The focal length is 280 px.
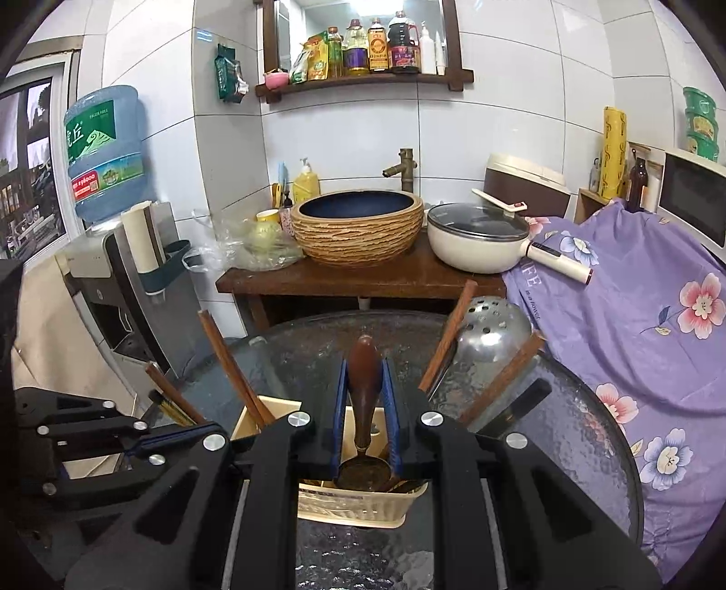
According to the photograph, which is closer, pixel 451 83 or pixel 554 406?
pixel 554 406

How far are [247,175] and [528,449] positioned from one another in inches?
41.14

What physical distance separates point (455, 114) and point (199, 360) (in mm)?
1253

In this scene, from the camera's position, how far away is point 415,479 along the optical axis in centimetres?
6.8

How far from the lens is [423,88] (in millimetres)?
783

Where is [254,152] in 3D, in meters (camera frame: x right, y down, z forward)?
(-0.405, -0.524, 0.896)

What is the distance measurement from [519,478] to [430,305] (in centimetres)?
69.0

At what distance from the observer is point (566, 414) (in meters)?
0.314

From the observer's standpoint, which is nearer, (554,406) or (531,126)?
(554,406)

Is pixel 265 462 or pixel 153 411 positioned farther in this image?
pixel 153 411

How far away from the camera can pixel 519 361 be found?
11.5 cm

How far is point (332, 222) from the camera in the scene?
64.7cm

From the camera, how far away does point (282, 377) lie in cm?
43.9

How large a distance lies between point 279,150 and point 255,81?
323 millimetres

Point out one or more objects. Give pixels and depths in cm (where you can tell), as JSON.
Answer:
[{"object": "purple flowered cloth", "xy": [635, 295]}, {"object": "wooden bench", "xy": [363, 277], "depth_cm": 70.5}, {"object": "water dispenser", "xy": [105, 154]}, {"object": "woven basin", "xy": [359, 231], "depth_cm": 65.1}, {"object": "brown wooden-handled spoon", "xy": [363, 376], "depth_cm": 11.1}, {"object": "lidded cream pot", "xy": [477, 236], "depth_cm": 60.0}]

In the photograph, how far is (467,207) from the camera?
2.448ft

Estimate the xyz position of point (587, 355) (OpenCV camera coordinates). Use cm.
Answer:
(53.6, 14.8, 49.2)

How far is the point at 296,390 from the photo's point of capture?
414mm
